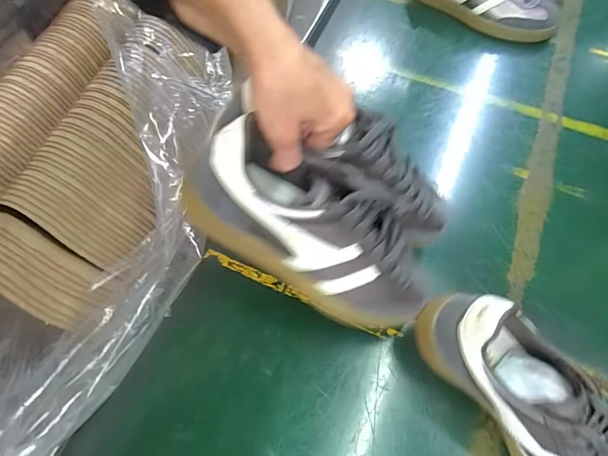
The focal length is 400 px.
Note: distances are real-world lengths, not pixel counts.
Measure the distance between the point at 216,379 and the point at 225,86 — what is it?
0.312 meters

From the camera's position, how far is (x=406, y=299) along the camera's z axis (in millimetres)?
372

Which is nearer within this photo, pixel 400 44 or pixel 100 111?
pixel 100 111

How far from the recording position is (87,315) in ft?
1.157

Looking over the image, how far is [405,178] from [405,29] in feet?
1.361

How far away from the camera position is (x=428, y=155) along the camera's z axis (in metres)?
0.551

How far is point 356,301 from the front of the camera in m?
0.350

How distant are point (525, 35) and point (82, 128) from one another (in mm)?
635

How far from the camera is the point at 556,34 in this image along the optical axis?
64.9 centimetres

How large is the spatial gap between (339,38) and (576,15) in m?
0.407

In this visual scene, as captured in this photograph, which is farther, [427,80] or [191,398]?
[427,80]

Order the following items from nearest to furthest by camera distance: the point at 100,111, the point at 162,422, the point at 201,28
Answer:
1. the point at 201,28
2. the point at 100,111
3. the point at 162,422

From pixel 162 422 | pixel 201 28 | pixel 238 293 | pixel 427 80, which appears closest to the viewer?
pixel 201 28

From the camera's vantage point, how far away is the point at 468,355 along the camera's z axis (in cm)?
32.3

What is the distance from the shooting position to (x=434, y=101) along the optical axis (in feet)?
1.964

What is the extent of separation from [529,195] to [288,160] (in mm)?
383

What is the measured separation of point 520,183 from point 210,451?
0.498 meters

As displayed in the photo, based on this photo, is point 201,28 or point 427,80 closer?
point 201,28

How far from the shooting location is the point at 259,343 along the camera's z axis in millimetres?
443

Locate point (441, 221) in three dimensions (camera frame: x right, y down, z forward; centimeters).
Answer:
(14.4, -0.7, 41.6)

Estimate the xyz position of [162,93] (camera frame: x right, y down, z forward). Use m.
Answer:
(-0.138, -0.131, 0.386)

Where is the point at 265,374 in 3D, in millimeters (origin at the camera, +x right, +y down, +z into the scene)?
(-41, 159, 429)

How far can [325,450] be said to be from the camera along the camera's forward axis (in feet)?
1.295
